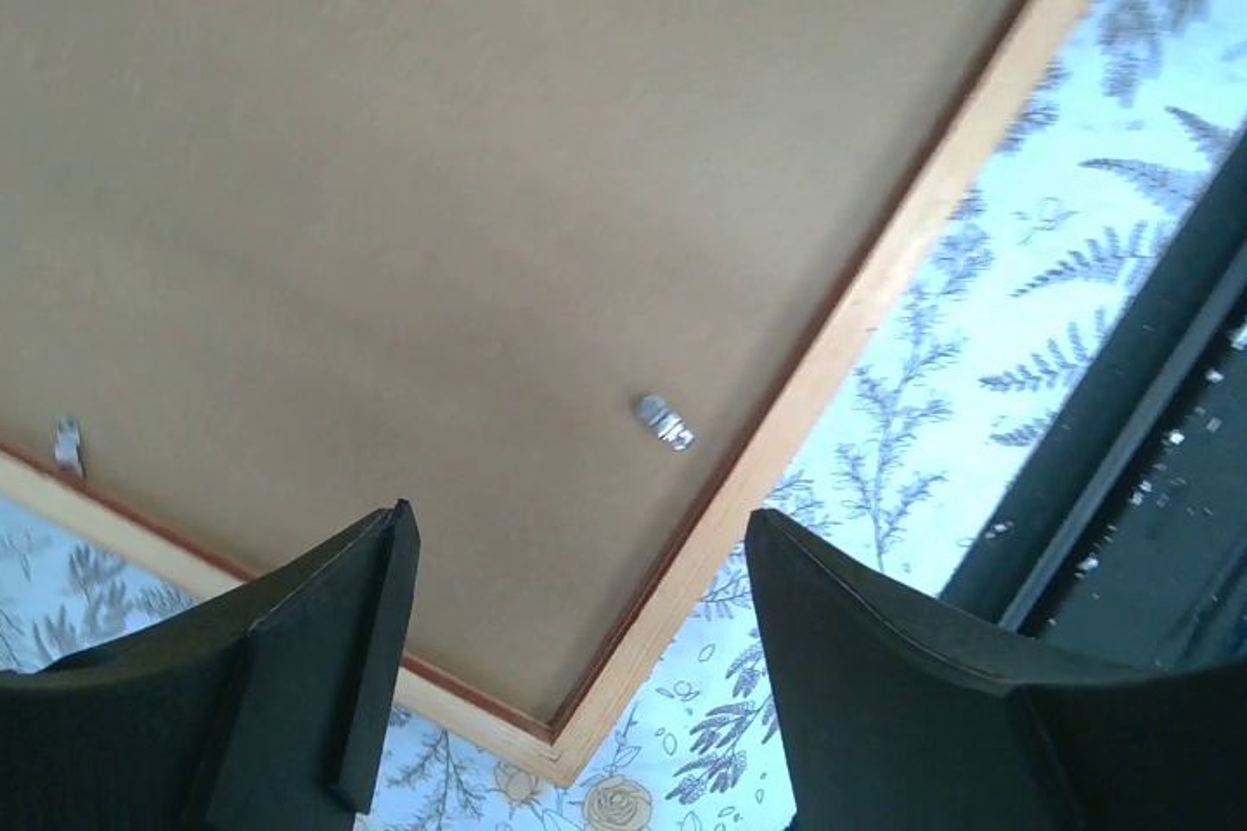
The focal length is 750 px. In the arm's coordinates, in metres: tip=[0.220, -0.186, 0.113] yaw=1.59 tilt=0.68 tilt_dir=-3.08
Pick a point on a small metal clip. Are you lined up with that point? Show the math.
Small metal clip: pixel (657, 416)
Spot straight below the gripper: (596, 427)
Offset right in the picture ≈ 0.020 m
Offset up in the picture ≈ 0.005 m
Picture right, in the arm's axes = (cos(yaw), sin(yaw)) = (cos(1.59), sin(1.59)) = (-0.019, 1.000)
Picture up, in the arm's axes = (-sin(yaw), cos(yaw)) = (-1.000, -0.019)
Move = offset right × picture right + offset up × picture up = 0.020 × (-0.019, 1.000) + 0.005 × (-1.000, -0.019) = (-0.005, 0.020) m
New position = tip + move = (0.220, -0.186) + (-0.005, 0.020) = (0.215, -0.166) m
Distance to move = √((-0.005)² + 0.020²) = 0.021 m
Lined up (within 0.02 m)? 0.021 ≥ 0.02, so no
